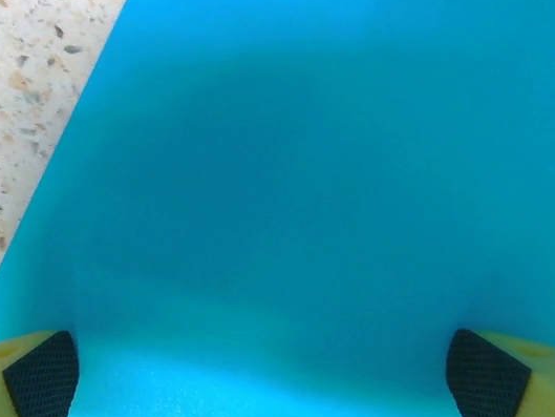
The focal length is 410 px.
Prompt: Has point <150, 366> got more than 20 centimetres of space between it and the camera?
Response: no

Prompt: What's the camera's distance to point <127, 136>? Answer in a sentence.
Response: I'd say 9 centimetres.

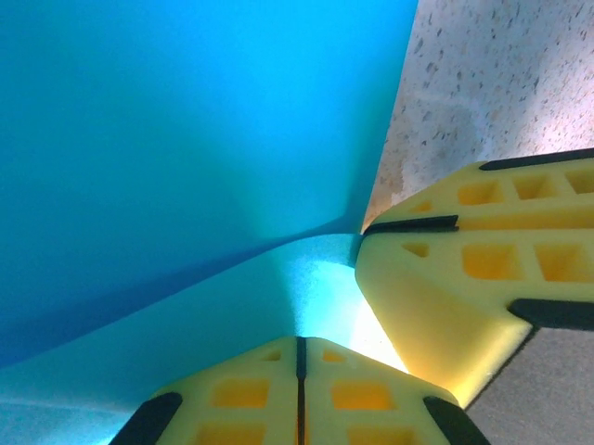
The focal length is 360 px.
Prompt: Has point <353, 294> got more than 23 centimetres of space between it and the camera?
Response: no

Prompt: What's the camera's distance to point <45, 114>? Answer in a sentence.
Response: I'd say 4 centimetres.

